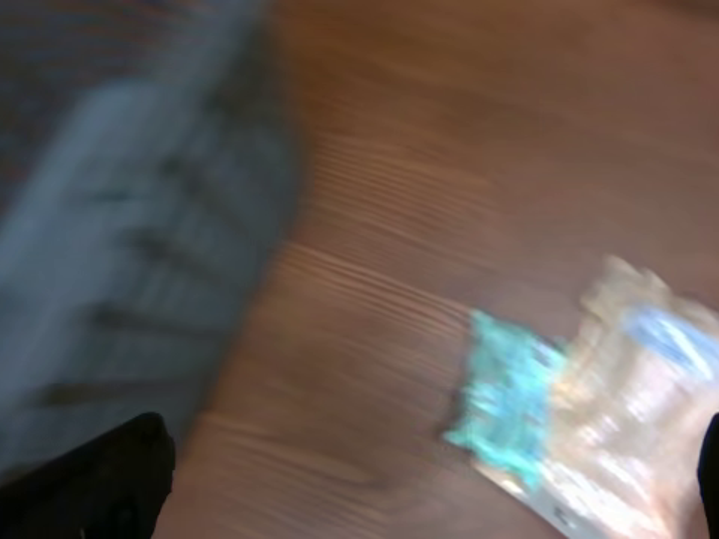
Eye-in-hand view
[INFO] the teal packet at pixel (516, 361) lateral displacement from the fingertips (inches): right: 3.3
[INFO] tool tip to the teal packet along axis (inches): 10.0
